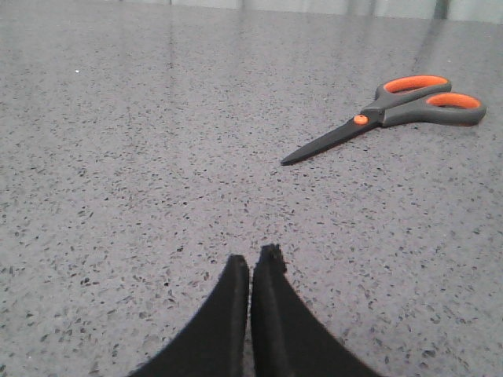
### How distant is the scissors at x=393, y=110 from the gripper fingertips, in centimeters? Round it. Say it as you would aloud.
Twenty-three centimetres.

